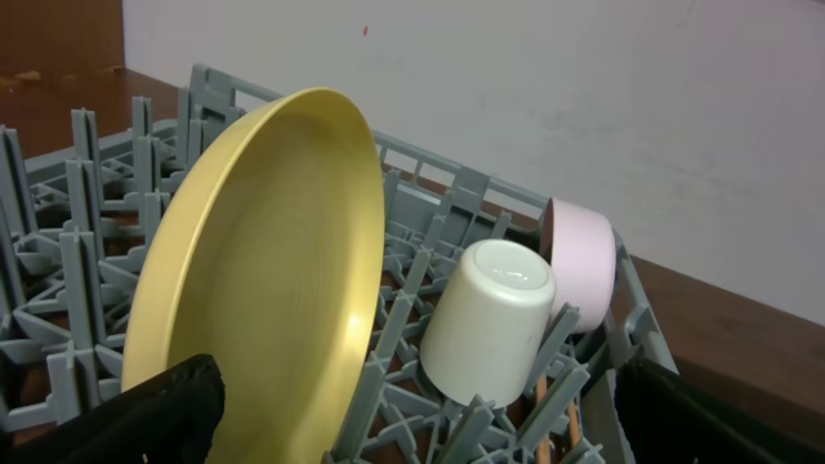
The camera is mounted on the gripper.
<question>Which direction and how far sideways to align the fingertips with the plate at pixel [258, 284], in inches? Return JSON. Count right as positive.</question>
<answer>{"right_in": -2.7}</answer>
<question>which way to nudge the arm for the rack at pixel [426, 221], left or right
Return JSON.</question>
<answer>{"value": "right"}</answer>
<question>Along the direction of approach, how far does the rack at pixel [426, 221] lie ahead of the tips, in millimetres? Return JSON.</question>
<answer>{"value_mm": 336}</answer>
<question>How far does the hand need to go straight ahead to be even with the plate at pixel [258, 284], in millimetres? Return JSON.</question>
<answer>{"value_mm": 86}</answer>
